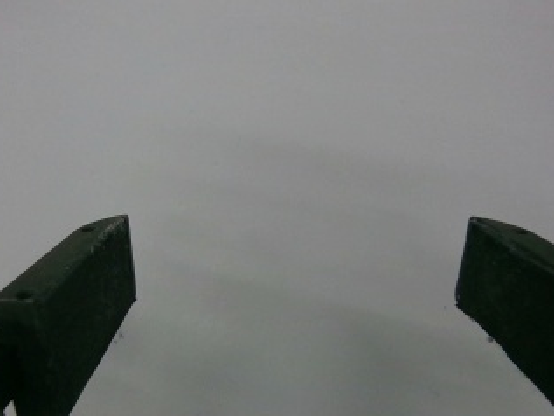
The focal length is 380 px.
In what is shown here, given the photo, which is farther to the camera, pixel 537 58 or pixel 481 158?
pixel 537 58

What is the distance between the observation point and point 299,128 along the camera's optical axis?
0.169m

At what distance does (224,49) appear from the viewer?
0.199 metres

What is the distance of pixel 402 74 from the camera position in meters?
0.196

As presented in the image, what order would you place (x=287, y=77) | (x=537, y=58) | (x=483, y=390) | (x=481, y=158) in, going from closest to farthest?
1. (x=483, y=390)
2. (x=481, y=158)
3. (x=287, y=77)
4. (x=537, y=58)

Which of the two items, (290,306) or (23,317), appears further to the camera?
(290,306)

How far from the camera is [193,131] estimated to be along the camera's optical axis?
0.163 m

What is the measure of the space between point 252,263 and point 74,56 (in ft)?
0.481

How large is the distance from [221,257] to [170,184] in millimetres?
38

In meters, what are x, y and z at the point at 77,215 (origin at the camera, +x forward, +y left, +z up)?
(0.135, 0.073, -0.003)

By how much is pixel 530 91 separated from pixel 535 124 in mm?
25

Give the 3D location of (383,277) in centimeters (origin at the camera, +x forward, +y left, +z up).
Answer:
(13.0, -3.6, -2.3)

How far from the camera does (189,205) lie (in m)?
0.141

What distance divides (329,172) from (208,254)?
6.0cm

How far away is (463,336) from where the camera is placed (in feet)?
0.396

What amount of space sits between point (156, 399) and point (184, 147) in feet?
0.314

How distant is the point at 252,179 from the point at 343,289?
55mm

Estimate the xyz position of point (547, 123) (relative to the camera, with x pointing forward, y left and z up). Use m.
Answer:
(0.182, -0.127, 0.040)

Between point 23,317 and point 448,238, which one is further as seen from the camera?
point 448,238

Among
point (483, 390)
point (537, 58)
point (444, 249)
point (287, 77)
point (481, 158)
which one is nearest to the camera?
point (483, 390)

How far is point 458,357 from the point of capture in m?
0.117

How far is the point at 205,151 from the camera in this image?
0.516ft

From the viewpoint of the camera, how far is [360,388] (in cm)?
11.0
